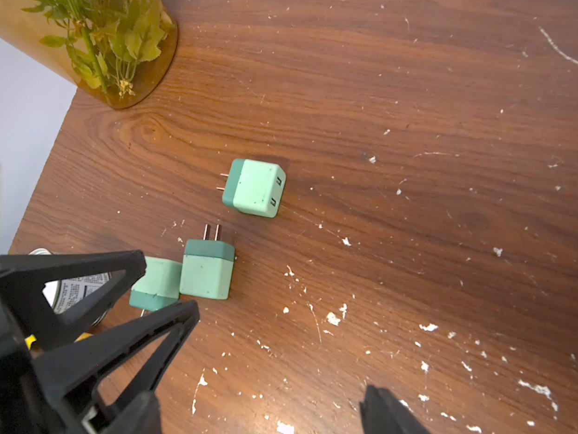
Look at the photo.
| forward fingertip travel left to the teal plug located at column 254, row 186 | 0.209 meters |
